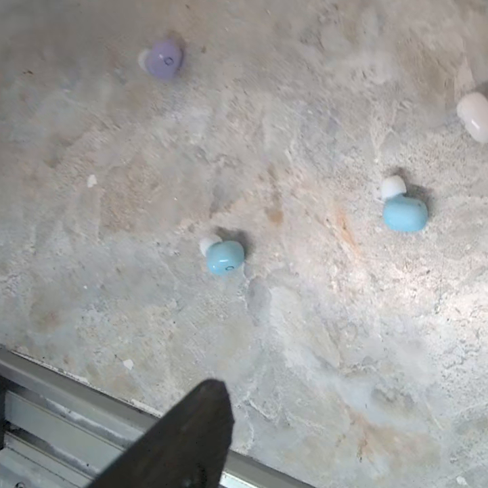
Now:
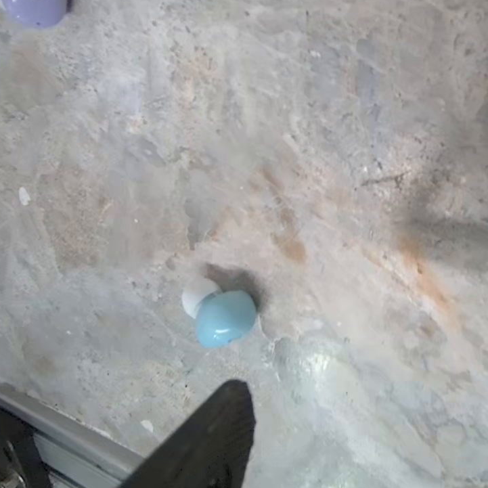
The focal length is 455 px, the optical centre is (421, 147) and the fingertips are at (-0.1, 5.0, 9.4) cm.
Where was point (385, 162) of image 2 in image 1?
[335, 168]
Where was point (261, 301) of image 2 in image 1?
[248, 251]
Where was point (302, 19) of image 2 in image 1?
[306, 95]
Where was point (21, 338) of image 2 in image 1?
[35, 296]
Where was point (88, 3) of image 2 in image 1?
[188, 71]
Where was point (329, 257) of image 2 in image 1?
[296, 221]
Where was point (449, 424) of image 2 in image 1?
[347, 326]
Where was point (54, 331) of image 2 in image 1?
[72, 287]
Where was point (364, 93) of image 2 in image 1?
[330, 132]
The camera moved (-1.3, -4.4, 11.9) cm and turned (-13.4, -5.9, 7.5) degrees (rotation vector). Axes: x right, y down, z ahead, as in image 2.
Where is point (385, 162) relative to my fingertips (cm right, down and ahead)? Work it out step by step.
Same point in image 1: (335, 168)
Lens distortion: small
Corrected for the turn = (335, 168) rotated by (13.4, 5.9, -7.5) degrees = (378, 69)
Shift in y = 69 - 162 = -93 px
Pixels from centre = 69 - 147 = -78 px
Depth = (focal length * move down - pixels from centre * move ahead) / shift = (455 * (-4.4) - (-78) * 11.9) / (-93) = (-2002 - (-928.2)) / (-93) = -1073.8 / (-93) = 11.5 cm
Right of the camera = (x - centre x) * depth / focal length = (385 - 421) * 11.5 / 455 = -0.9 cm
Down from the camera = (y - centre y) * depth / focal length = (162 - 147) * 11.5 / 455 = 0.4 cm
Offset = (right, down, depth) - fingertips = (-0.9, 0.4, 11.5) - (-0.1, 5.0, 9.4) = (-0.8, -4.6, 2.1) cm
Between the fingers? no
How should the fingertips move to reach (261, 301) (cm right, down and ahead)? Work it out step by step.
Same point in image 1: (248, 251)
Lens distortion: small
Corrected for the turn = (248, 251) rotated by (13.4, 5.9, -7.5) degrees = (311, 159)
Shift in y = 159 - 301 = -142 px
Pixels from centre = 159 - 147 = 12 px
Depth = (focal length * move down - pixels from centre * move ahead) / shift = (455 * (-4.4) - 12 * 11.9) / (-142) = (-2002 - 142.8) / (-142) = -2144.8 / (-142) = 15.1 cm
Right of the camera: about -5.3 cm
Down from the camera: about 4.7 cm
Offset = (right, down, depth) - fingertips = (-5.3, 4.7, 15.1) - (-0.1, 5.0, 9.4) = (-5.2, -0.3, 5.7) cm
Between the fingers? no
